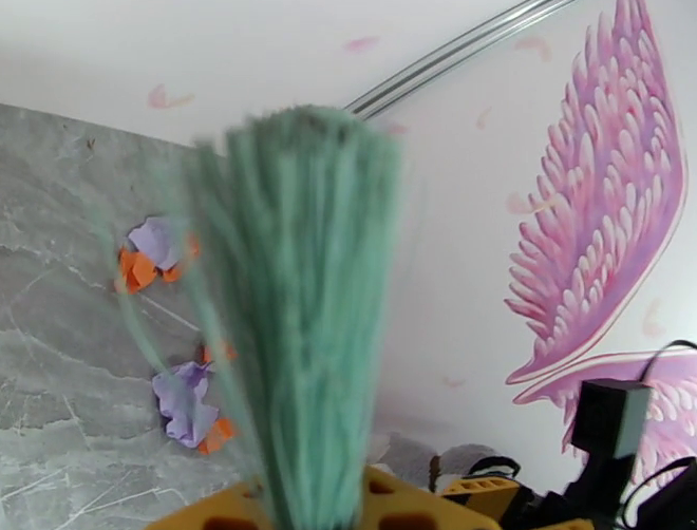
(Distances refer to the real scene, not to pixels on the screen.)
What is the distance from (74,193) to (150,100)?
15.8 cm

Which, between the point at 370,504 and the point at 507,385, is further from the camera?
the point at 507,385

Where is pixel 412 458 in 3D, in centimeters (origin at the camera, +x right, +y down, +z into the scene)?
(8.4, 24.7, 52.6)

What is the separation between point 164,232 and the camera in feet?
1.614

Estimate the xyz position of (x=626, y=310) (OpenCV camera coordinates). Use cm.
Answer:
(43.2, 7.1, 57.8)

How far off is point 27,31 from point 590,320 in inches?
31.45

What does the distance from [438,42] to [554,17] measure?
0.223 meters

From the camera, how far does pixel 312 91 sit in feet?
2.061

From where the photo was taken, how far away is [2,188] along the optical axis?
307 millimetres

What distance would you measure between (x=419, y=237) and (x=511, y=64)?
1.076 ft

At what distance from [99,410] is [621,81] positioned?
0.820 meters

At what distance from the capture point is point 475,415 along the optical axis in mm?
666

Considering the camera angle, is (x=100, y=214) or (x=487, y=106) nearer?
(x=100, y=214)

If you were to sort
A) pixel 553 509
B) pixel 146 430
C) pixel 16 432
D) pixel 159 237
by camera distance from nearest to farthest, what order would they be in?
pixel 553 509, pixel 16 432, pixel 146 430, pixel 159 237

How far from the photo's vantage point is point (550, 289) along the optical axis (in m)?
0.627

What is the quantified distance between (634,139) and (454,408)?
1.718ft

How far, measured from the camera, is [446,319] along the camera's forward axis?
0.686 metres

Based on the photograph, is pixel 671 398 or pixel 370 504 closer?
pixel 370 504

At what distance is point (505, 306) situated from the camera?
0.653 metres

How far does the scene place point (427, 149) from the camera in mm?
693

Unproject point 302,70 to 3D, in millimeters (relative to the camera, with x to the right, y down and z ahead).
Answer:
(-61, -267, 566)

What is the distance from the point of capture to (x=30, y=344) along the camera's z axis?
0.928 feet

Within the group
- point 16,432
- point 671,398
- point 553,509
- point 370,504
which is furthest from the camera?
point 671,398
